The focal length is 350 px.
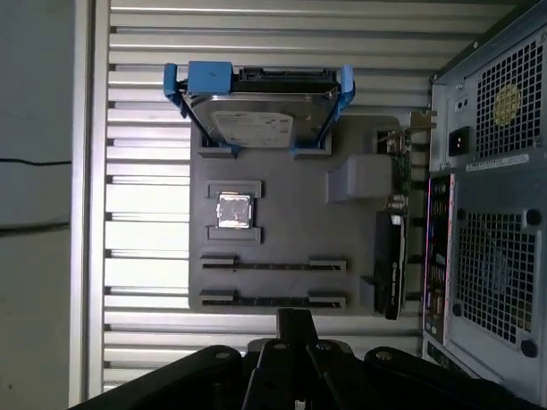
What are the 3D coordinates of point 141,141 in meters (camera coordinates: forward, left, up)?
(0.372, 0.139, 0.067)

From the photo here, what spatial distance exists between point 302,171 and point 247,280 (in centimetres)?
12.6

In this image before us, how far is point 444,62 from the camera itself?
375 mm

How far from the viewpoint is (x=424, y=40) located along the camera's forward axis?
0.38m

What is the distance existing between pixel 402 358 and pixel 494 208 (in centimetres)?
20.1

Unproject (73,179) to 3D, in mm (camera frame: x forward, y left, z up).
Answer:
(368, 210, 27)

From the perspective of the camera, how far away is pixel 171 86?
210mm

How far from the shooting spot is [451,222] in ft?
1.03

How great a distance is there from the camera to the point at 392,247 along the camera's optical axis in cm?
29.3

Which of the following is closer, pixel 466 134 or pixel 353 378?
pixel 353 378

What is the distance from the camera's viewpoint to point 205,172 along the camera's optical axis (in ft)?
1.19

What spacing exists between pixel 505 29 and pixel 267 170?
223 millimetres

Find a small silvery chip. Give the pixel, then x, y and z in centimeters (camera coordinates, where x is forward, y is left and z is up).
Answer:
(235, 212), at (35.2, 3.8, -0.7)

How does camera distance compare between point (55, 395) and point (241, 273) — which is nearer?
point (241, 273)

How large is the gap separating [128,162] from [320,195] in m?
0.20

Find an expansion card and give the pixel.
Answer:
[389,252]

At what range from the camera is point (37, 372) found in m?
1.16

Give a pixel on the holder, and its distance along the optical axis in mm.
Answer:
(287, 216), 364 mm

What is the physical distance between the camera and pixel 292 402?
7.9 centimetres

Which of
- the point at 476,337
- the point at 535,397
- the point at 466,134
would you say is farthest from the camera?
the point at 466,134
